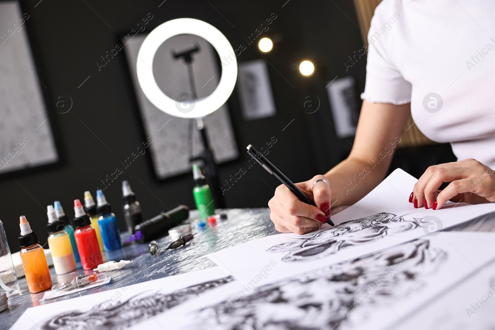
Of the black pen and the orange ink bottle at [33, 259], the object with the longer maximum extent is the black pen.
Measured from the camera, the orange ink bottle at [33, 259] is 749 mm away.
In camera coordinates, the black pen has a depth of 718 mm.
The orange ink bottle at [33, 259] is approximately 30 mm in width.
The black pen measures 8 mm across.
